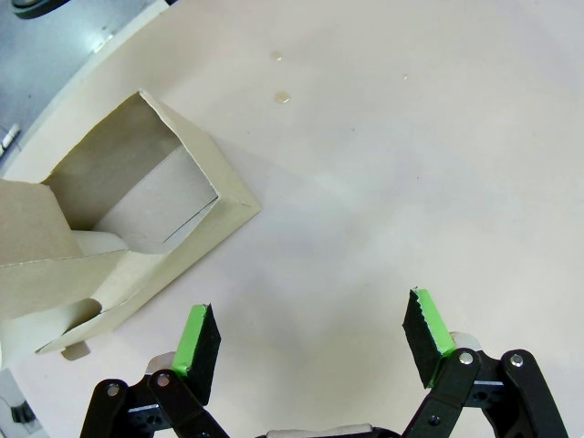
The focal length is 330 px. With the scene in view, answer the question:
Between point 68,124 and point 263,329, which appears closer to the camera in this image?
point 263,329

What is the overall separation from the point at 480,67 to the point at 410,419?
300 millimetres

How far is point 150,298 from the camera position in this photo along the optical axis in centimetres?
24.8

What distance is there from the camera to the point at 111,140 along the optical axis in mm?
194

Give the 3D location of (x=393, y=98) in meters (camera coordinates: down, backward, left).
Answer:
(-0.099, -0.240, -0.080)

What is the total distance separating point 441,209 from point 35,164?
0.407 m

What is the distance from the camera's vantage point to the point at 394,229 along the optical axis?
9.20 inches

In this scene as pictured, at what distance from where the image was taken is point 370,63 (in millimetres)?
244

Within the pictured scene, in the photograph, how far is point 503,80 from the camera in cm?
22.7

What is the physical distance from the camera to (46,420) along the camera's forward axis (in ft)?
0.885

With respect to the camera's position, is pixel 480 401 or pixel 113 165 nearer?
pixel 480 401

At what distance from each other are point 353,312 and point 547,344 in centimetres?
17.8

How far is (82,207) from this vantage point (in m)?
0.230

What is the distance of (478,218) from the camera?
0.738 ft

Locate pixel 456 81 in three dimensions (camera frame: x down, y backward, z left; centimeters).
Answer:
(-11.8, -23.3, -13.6)

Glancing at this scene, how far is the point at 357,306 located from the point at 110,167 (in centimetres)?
20.8

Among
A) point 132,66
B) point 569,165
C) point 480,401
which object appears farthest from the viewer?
point 132,66
